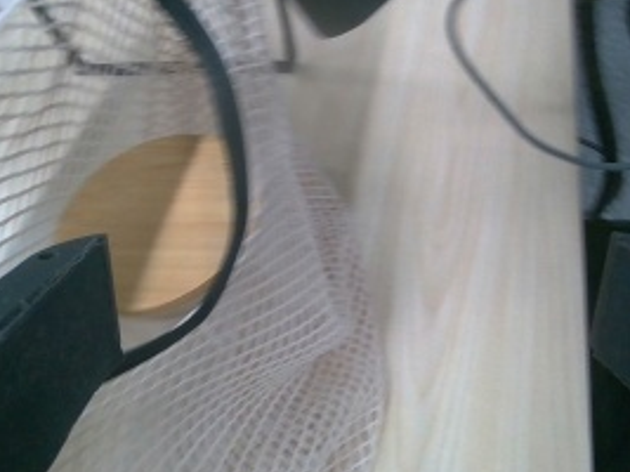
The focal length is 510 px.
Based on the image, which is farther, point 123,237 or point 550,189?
point 550,189

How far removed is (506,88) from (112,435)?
1.055ft

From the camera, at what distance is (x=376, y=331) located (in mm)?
268

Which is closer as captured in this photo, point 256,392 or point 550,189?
point 256,392

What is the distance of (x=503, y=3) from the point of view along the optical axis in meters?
0.40

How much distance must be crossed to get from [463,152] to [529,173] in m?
0.04

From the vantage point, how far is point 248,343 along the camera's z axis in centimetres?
25.8

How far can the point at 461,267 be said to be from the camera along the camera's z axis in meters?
0.28

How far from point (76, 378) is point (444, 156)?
0.29 metres

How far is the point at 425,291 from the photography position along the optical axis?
278mm

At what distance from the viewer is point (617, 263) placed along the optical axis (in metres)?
0.09

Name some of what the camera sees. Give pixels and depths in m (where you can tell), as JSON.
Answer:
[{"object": "disc", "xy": [156, 220], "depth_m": 0.167}, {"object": "mesh", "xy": [274, 350]}]

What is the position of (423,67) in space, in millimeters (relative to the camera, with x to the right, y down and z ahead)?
(80, -125, 376)

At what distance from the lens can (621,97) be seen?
116.2 cm

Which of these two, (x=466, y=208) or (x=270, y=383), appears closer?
(x=270, y=383)

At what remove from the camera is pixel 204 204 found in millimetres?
169

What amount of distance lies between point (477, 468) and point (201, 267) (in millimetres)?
156

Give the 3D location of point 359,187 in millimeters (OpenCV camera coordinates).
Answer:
(28, -31, 322)
